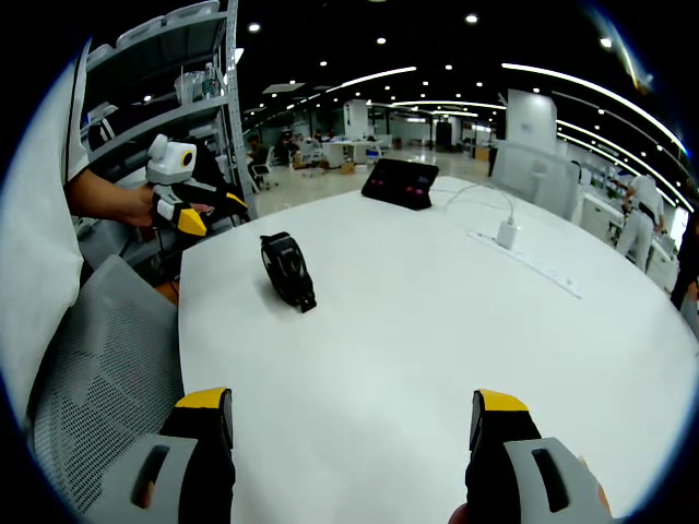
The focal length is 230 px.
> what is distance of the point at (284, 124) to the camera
~490.8 cm
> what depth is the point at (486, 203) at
~60.0 cm
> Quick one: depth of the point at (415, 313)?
~27.8 cm
